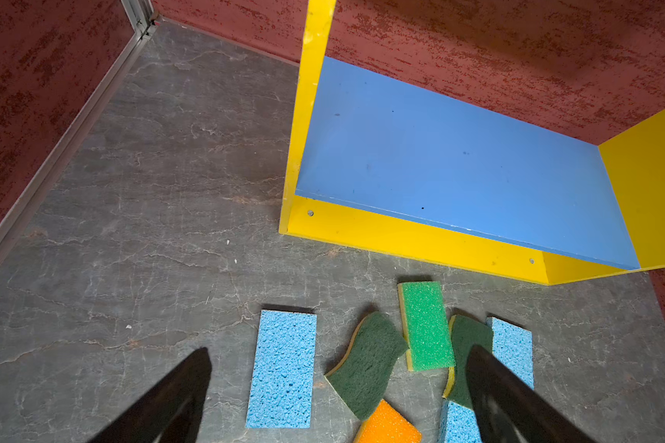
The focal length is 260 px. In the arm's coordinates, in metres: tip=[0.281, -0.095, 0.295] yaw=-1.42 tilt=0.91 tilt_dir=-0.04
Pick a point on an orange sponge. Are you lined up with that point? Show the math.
Orange sponge: pixel (385, 428)
Going straight down, the gripper lands at: (283, 346)
Offset right in the picture ≈ 0.133 m
Offset up in the picture ≈ -0.088 m
Picture right, in the arm's axes = (cos(yaw), sin(yaw)) = (cos(-1.42), sin(-1.42)) = (0.150, -0.989)
Picture up, in the arm's axes = (-sin(yaw), cos(yaw)) = (0.989, 0.150)
Move = offset right * picture right + offset up * picture up = 0.133 * (0.150, -0.989) + (-0.088) * (0.989, 0.150) = (-0.067, -0.145) m
Goal = tip + move = (0.281, -0.095) + (-0.067, -0.145) = (0.214, -0.240) m
Distance to move = sqrt((-0.067)^2 + (-0.145)^2) = 0.160 m
Lined up (within 0.02 m)? 0.160 >= 0.02, so no
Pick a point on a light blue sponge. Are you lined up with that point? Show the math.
Light blue sponge: pixel (457, 430)
Going straight down, the gripper lands at: (283, 346)
Offset right in the picture ≈ 0.239 m
Offset up in the picture ≈ -0.097 m
Picture right, in the arm's axes = (cos(yaw), sin(yaw)) = (cos(-1.42), sin(-1.42)) = (0.150, -0.989)
Picture up, in the arm's axes = (-sin(yaw), cos(yaw)) = (0.989, 0.150)
Move = offset right * picture right + offset up * picture up = 0.239 * (0.150, -0.989) + (-0.097) * (0.989, 0.150) = (-0.060, -0.251) m
Goal = tip + move = (0.281, -0.095) + (-0.060, -0.251) = (0.221, -0.346) m
Distance to move = sqrt((-0.060)^2 + (-0.251)^2) = 0.258 m
Lined up (within 0.02 m)? 0.258 >= 0.02, so no
